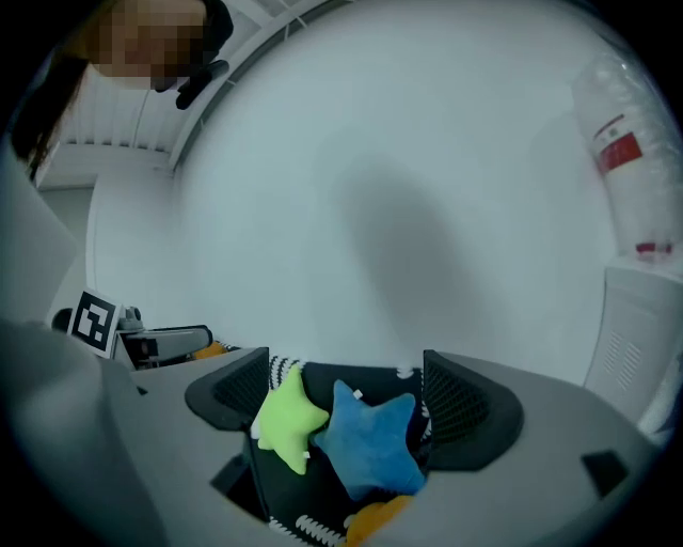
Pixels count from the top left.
Query: is the camera less than 30 inches away from the green star at (286, 418)
Answer yes or no.
Result: yes
Query: Where along the depth axis is the surface at (430, 300), counting from the camera?
Result: approximately 14.5 inches
Query: am i right that the surface at (204, 354) is further from camera than the surface at (404, 229)
Answer yes or no.
Result: yes
Query: depth from camera for the surface at (380, 352)
Result: approximately 17.5 inches
Query: From where this photo was taken, how far away is the surface at (216, 352)?
Result: approximately 26.1 inches
Query: Please tell me the depth of the surface at (459, 206) as seen from the camera.
Result: approximately 12.2 inches
